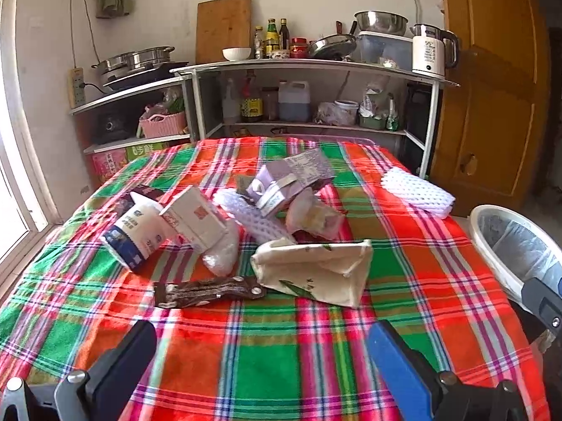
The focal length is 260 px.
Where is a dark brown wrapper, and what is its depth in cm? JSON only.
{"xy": [207, 291], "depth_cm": 20.5}
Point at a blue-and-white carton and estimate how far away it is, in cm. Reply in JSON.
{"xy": [137, 234], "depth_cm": 22.2}
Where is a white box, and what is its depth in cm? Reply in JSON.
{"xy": [198, 222], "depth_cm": 20.8}
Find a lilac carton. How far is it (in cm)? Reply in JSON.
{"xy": [290, 182], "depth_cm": 21.0}
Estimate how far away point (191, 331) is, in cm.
18.3
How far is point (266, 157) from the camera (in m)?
0.450
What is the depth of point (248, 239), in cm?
26.9
